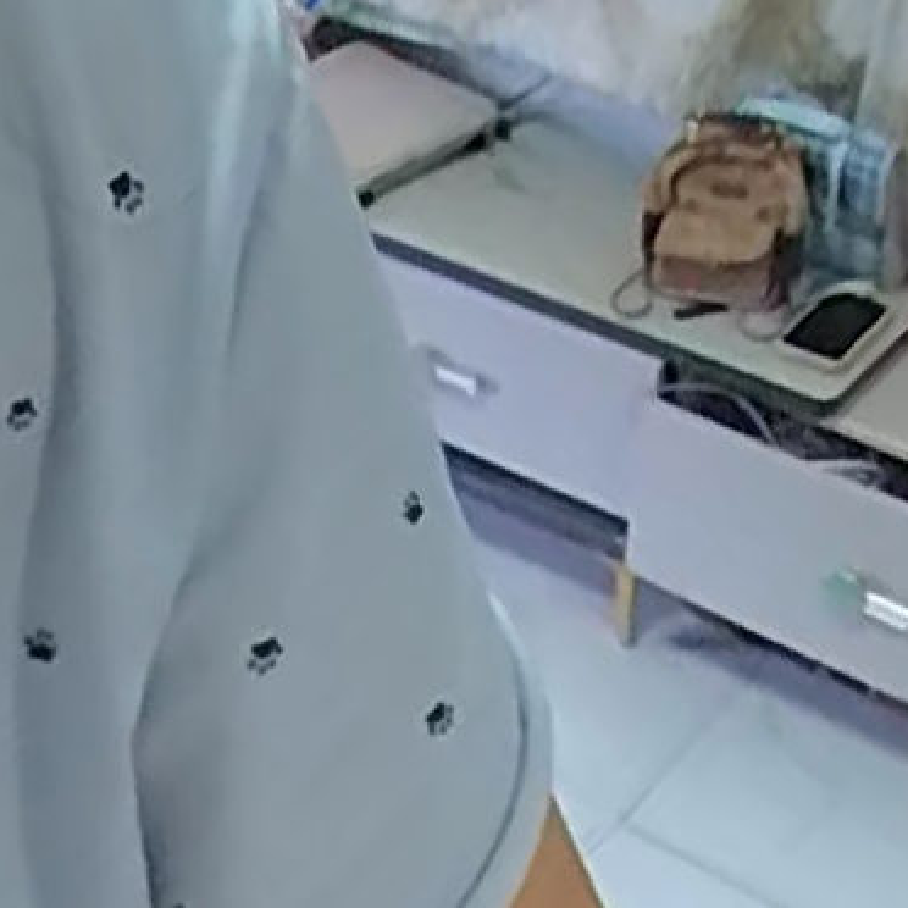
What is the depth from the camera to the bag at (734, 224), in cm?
189.1
